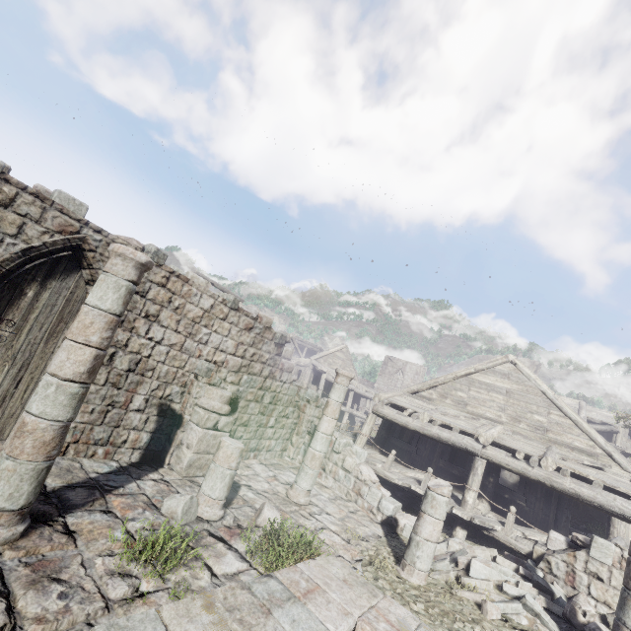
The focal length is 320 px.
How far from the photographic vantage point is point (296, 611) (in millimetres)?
4262

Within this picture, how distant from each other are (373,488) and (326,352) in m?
21.6

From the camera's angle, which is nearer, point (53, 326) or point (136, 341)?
point (53, 326)

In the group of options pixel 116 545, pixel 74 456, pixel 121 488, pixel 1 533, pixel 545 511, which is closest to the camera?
pixel 1 533

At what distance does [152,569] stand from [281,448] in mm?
7991

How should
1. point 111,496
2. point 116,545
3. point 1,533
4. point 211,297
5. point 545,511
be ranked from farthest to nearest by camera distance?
point 545,511
point 211,297
point 111,496
point 116,545
point 1,533

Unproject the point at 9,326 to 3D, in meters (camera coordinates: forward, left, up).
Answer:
(5.79, 5.61, -0.21)

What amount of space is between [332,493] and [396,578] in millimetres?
4180

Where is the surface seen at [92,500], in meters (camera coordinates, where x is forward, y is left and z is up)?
(5.40, 3.82, -3.17)

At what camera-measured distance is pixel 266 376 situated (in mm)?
10695

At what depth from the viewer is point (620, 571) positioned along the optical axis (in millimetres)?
7035

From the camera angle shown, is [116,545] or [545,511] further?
[545,511]

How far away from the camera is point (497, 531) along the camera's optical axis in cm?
1008

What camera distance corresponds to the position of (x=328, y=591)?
16.5 feet

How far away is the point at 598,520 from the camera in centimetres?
2006

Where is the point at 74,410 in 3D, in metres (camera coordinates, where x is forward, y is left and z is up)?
(4.27, 3.26, -1.29)

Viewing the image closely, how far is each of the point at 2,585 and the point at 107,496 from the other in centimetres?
249

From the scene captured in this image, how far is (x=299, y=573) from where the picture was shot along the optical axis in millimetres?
5184

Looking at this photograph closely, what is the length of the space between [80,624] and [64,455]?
4.28 metres

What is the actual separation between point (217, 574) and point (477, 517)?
9050mm

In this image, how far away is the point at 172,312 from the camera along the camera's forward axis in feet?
25.8

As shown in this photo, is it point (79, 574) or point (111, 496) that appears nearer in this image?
point (79, 574)

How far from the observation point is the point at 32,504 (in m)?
4.05
